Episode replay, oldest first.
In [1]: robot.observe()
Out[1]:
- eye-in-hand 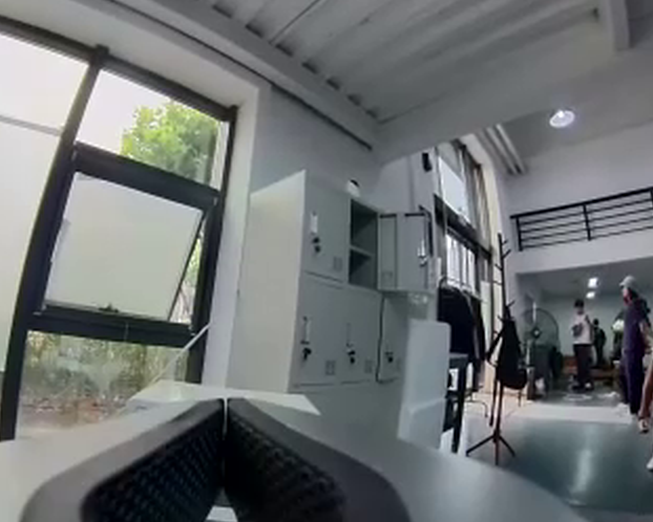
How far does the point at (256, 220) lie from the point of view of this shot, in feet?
5 ft
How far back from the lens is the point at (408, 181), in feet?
10 ft
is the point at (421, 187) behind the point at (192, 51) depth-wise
yep
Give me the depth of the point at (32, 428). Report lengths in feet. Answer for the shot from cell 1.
3 ft
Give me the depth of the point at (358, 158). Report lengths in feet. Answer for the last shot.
8 ft
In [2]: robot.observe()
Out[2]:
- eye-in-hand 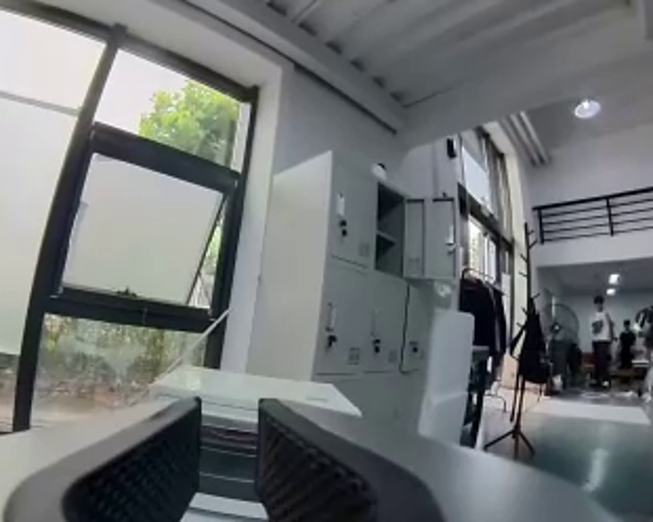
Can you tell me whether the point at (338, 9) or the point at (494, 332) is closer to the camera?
the point at (338, 9)
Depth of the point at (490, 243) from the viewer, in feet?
16 ft
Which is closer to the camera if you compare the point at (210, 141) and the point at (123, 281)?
the point at (123, 281)
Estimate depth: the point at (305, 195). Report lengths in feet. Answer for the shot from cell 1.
4 ft
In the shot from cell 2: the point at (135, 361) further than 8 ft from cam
nope
